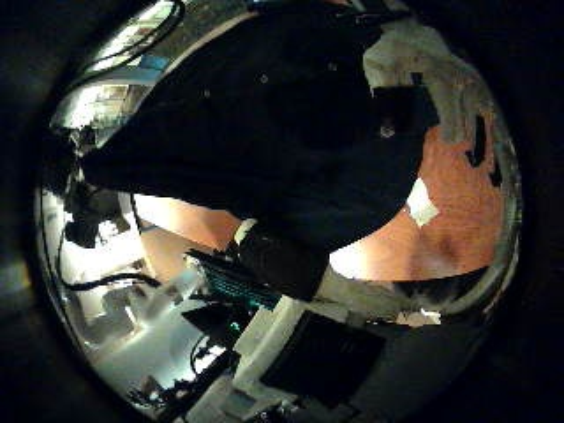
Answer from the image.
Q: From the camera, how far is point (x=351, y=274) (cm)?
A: 18.0 cm.
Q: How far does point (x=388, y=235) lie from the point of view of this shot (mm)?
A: 146 mm.
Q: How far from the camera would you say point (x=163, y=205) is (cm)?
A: 35.8 cm.
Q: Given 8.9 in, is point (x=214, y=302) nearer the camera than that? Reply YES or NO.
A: NO.
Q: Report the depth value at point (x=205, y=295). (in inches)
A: 18.3 in.
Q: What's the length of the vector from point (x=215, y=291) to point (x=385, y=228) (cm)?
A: 60.2 cm.
